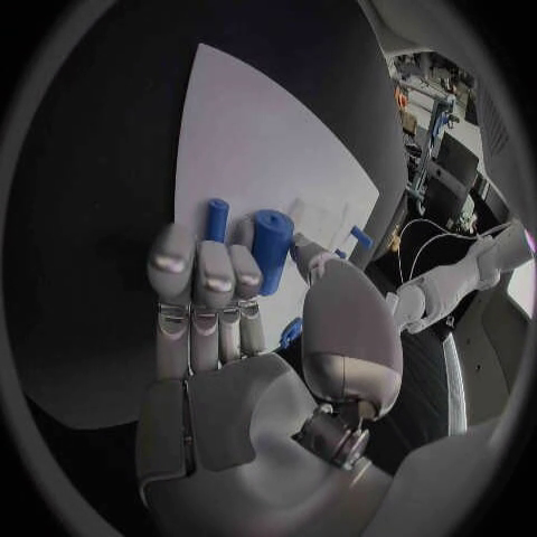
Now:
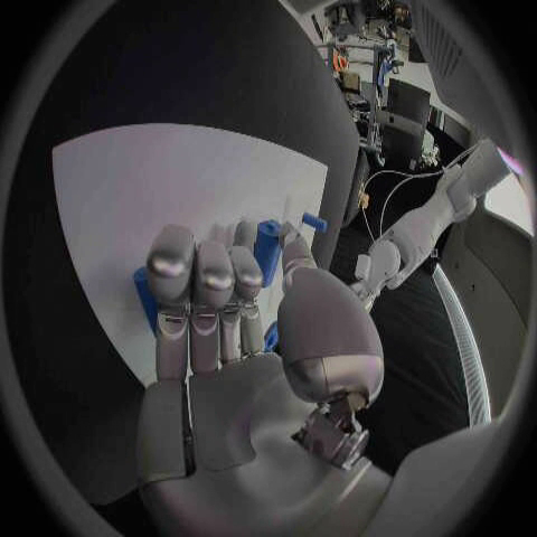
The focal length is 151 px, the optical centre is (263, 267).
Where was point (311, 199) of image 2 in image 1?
[361, 215]
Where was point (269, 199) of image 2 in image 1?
[334, 196]
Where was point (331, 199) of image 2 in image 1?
[373, 225]
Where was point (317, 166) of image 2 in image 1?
[371, 185]
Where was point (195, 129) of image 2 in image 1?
[304, 107]
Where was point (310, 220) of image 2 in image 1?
[357, 234]
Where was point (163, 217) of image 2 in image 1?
[262, 163]
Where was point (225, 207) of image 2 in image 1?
[305, 184]
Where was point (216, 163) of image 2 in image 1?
[310, 144]
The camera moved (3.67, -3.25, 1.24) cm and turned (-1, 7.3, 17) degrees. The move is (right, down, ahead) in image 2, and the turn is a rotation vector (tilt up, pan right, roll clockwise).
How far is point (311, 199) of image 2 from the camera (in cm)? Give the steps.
In image 1: (361, 215)
Lens distortion: too large to triangulate
Depth ~ 25.9 cm
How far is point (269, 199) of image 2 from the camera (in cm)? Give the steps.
In image 1: (334, 196)
Lens distortion: too large to triangulate
Depth ~ 16.7 cm
